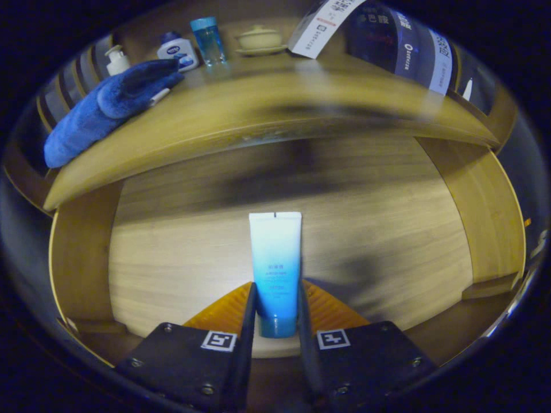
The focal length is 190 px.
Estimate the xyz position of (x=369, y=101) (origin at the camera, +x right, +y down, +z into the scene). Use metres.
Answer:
(0.065, -0.085, 0.100)

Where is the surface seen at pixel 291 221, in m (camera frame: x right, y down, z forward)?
(0.012, 0.013, 0.143)

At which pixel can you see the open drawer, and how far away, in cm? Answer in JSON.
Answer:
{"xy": [171, 252], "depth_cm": 17.8}

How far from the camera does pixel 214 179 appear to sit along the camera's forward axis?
21.9cm

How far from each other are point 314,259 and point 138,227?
8.62 inches

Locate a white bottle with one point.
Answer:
(178,50)

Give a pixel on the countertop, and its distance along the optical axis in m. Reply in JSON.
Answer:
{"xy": [251, 115], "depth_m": 0.096}

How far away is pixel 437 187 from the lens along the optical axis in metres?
0.191

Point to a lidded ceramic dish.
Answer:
(259, 39)

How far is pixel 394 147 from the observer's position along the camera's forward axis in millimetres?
226

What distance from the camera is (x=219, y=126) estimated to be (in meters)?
0.094

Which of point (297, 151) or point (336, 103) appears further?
point (297, 151)

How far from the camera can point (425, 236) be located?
0.545 ft

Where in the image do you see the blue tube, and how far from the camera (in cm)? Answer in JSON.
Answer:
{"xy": [275, 269], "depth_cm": 13.3}

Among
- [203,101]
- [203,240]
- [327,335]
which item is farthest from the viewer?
[203,240]

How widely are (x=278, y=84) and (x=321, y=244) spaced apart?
6.65 inches

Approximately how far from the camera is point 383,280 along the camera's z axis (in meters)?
0.152

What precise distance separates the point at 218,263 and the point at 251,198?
0.284ft

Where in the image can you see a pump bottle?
(116, 59)

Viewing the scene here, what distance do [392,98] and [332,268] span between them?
0.182 meters

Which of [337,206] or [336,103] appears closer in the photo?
[336,103]

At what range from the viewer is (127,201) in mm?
217

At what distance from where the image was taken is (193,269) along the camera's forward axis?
17.1 centimetres
